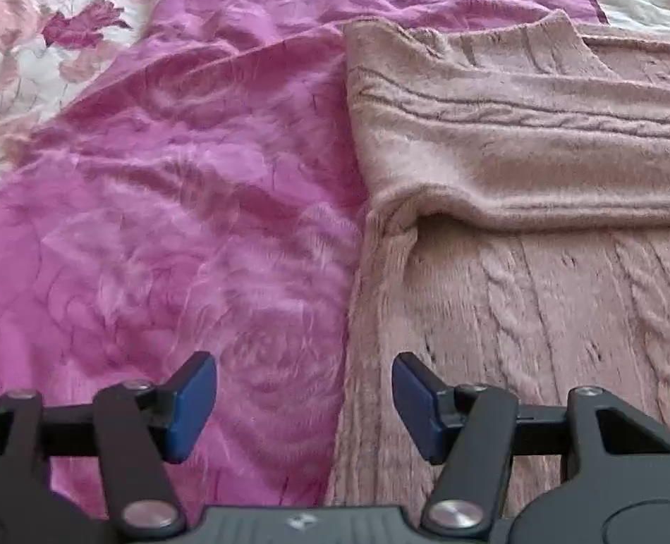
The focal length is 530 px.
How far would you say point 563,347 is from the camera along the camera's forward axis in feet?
0.649

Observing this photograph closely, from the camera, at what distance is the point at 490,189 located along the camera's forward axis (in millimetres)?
257

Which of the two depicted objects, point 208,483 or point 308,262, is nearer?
point 208,483

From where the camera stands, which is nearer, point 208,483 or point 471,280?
point 208,483

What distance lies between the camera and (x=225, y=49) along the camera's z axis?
36.1cm

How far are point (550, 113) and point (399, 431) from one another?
20.9cm

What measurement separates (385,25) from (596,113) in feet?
0.465

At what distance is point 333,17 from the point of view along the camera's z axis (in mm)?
383

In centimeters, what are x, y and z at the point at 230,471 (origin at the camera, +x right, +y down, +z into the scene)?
(-3.8, 7.5, 18.4)

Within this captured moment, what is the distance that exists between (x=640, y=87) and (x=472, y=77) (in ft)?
0.387

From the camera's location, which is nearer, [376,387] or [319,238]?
[376,387]

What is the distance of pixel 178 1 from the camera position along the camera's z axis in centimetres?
43.2

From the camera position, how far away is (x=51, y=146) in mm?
318

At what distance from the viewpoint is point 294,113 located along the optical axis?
30.8cm

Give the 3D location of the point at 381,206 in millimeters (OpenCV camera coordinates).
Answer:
(20, -28, 228)

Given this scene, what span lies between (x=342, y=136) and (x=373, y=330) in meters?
0.134

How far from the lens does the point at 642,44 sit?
34.1 cm

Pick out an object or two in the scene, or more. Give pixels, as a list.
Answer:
- dusty pink cable-knit cardigan (613,254)
